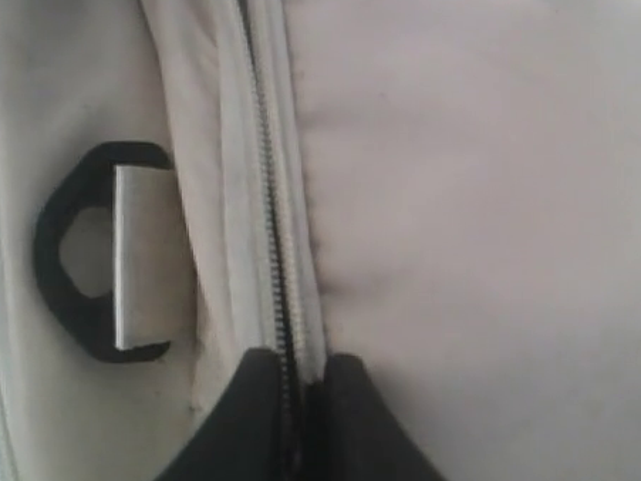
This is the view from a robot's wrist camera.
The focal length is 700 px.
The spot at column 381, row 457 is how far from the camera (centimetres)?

8.7 cm

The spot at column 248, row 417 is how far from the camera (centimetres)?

9.4 cm

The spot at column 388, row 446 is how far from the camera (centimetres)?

9.0 cm

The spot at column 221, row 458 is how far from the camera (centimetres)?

8.4 cm

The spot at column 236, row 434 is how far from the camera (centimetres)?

9.0 cm

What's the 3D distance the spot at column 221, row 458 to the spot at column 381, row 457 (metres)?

0.020 m

